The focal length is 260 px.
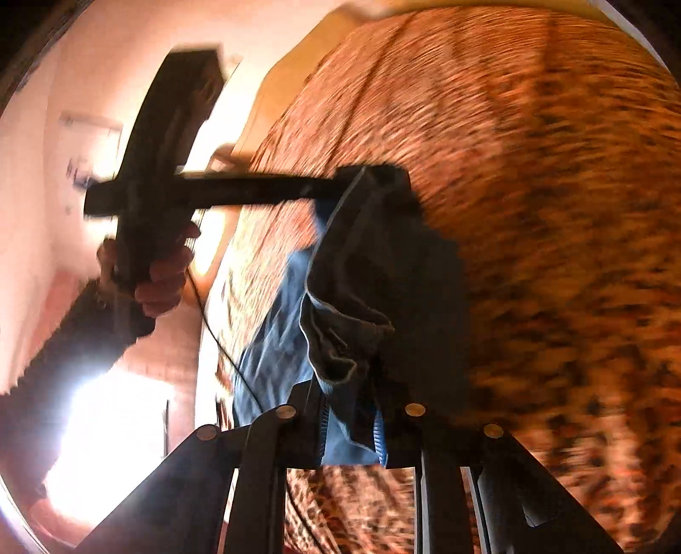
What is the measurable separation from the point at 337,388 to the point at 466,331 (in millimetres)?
103

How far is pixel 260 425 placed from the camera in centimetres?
6.8

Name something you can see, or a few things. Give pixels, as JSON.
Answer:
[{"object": "thin black cable", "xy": [237, 368]}]

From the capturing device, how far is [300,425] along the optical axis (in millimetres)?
74

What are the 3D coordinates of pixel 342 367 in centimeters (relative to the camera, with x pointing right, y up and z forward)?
(0.0, -2.9, 9.7)

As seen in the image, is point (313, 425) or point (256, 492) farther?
point (313, 425)

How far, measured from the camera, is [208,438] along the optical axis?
61 millimetres

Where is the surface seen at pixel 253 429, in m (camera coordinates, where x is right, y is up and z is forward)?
(-0.026, -0.041, 0.067)

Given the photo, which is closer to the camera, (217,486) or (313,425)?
(217,486)

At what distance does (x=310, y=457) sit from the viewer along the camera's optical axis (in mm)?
64

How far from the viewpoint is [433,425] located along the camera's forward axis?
2.68 inches

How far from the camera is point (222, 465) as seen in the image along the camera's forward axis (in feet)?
0.18

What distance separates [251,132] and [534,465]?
6.349ft

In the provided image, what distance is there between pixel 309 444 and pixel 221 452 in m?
0.03

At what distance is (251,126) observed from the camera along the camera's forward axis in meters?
1.43

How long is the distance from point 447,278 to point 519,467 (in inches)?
5.29

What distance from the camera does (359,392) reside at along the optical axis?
0.306ft
